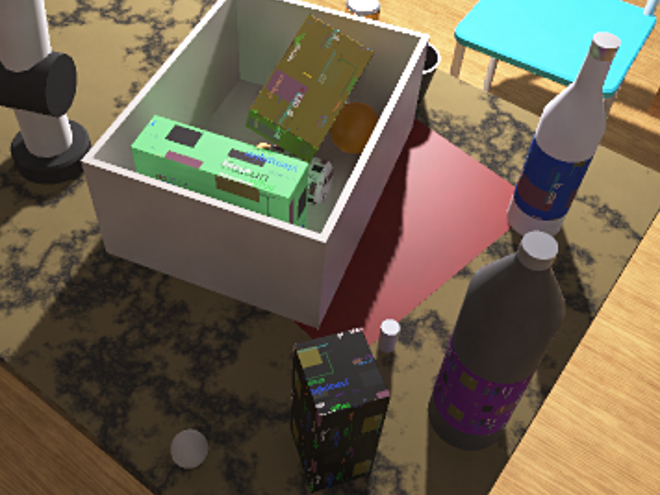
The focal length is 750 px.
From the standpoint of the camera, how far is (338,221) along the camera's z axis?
823mm

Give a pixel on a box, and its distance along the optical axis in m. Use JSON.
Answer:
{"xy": [336, 408], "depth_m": 0.663}

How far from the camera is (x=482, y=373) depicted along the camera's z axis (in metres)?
0.714

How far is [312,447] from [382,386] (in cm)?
10.5

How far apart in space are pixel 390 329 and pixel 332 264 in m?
0.102

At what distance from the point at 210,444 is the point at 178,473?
0.046 metres

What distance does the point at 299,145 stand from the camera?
96.4cm

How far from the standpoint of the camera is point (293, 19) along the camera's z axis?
42.62 inches

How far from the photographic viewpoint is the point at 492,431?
0.805m

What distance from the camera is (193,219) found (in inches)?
33.48

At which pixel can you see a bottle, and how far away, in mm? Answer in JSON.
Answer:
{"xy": [497, 343], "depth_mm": 671}

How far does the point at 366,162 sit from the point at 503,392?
30.3 cm

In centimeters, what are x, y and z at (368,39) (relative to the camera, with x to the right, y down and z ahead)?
(5.4, -29.6, 106.2)

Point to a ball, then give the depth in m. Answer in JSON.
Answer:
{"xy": [190, 449], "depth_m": 0.781}

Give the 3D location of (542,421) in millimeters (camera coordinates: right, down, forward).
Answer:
(500, 410, 1790)

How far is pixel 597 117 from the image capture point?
0.881 m

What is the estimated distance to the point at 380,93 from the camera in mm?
1126
